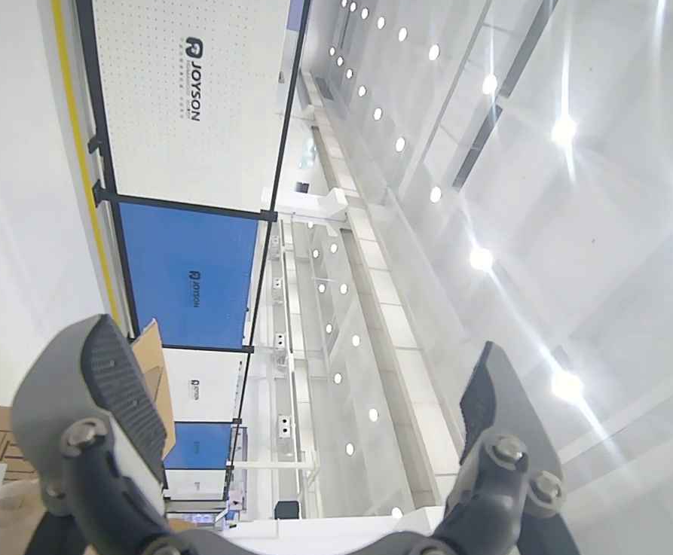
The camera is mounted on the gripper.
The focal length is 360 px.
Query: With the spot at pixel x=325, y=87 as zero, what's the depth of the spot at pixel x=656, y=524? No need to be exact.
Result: -6.2 metres
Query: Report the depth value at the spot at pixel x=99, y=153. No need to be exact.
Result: 2.1 metres
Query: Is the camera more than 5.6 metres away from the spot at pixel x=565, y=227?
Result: no
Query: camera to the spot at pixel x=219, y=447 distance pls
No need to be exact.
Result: 4.2 metres
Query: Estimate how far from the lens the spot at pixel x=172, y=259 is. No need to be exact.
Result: 2.6 metres
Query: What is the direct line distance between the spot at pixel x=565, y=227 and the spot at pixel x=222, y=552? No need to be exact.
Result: 5.2 metres
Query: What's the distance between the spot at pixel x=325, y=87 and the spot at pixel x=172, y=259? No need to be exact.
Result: 8.3 metres
